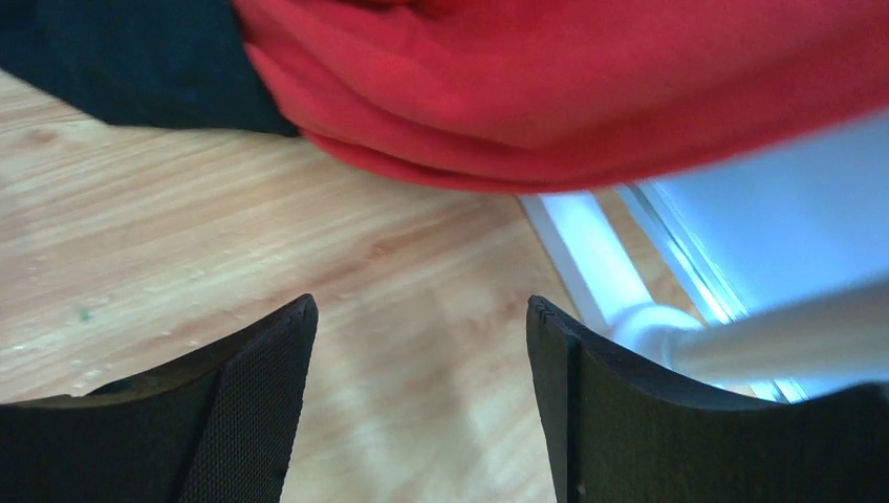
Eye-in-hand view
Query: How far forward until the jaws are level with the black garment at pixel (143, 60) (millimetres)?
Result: around 93 mm
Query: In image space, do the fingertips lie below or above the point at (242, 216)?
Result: below
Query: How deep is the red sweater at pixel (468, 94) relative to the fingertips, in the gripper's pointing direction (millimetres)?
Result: around 31 mm
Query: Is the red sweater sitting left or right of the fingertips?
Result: right
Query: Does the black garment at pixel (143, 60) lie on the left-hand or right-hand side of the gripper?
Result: left
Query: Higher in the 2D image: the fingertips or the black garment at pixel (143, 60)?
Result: the black garment at pixel (143, 60)
